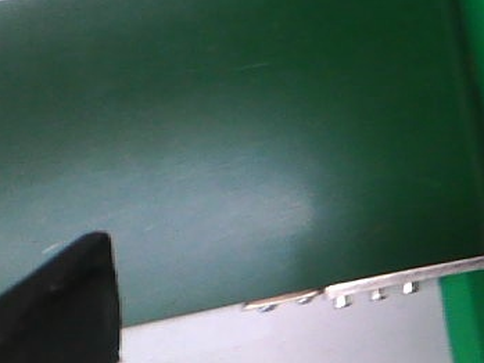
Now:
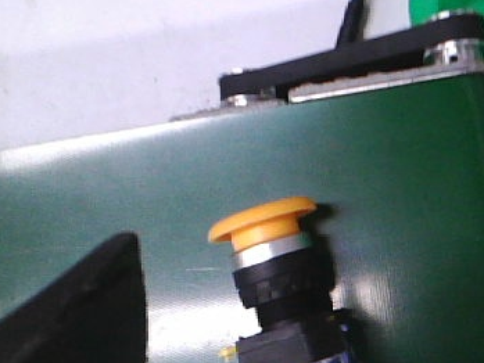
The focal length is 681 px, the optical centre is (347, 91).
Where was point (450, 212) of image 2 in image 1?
[413, 35]
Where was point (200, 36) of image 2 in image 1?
out of view
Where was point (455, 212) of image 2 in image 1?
[417, 35]
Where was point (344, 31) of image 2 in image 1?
out of view
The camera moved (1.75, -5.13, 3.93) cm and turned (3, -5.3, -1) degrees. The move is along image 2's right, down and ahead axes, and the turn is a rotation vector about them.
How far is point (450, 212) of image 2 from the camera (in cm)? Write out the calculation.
In image 1: (413, 35)
Lens distortion: small
Corrected for the turn = (413, 35) rotated by (-3, 5.3, 1) degrees = (478, 72)
Parallax in y = 72 - 212 = -140 px
Pixels from centre = 72 - 91 = -19 px
Depth = (focal length × move down - pixels from centre × move ahead) / parallax = (681 × (-5.13) - (-19) × 3.93) / (-140) = (-3493.53 - (-74.67)) / (-140) = -3418.86 / (-140) = 24.4 cm
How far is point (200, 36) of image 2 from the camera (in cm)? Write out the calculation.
In image 1: out of view, so can't triangulate
Estimated depth ≈ 34.9 cm
